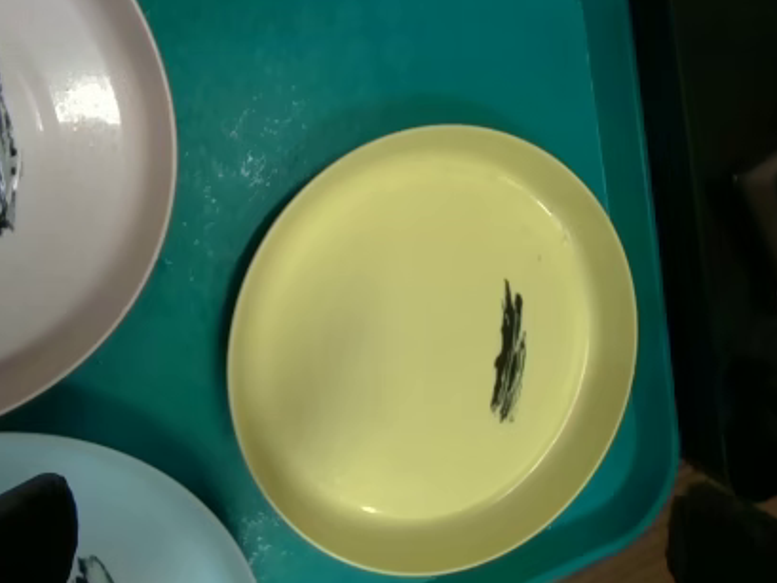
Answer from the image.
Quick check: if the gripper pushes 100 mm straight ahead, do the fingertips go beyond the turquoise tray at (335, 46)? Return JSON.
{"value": false}
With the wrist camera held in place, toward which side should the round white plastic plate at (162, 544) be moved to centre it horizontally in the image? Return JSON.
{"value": "right"}
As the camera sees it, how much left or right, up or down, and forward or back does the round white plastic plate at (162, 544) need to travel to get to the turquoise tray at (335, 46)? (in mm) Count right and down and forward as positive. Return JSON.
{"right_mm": 63, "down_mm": -190, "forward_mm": 14}
